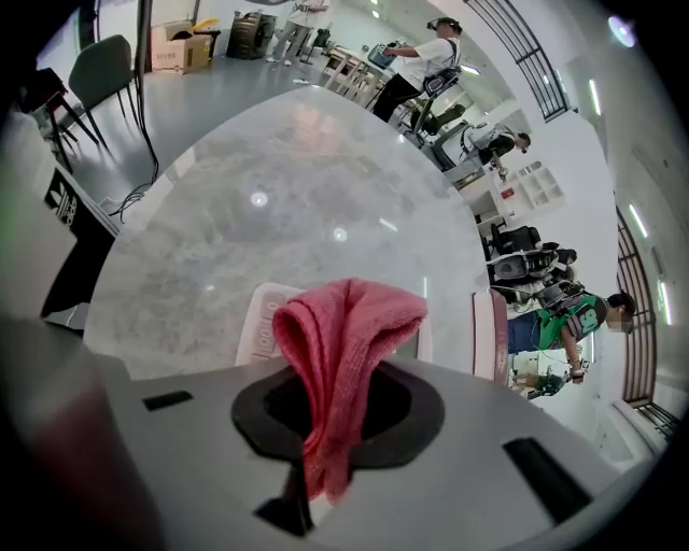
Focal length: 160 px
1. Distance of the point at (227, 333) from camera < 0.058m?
No.
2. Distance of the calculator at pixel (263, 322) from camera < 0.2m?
Yes.
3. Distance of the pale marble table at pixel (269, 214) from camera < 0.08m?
No.
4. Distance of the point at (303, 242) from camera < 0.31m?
Yes.
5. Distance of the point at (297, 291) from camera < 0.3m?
Yes.
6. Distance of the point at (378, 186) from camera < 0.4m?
Yes.
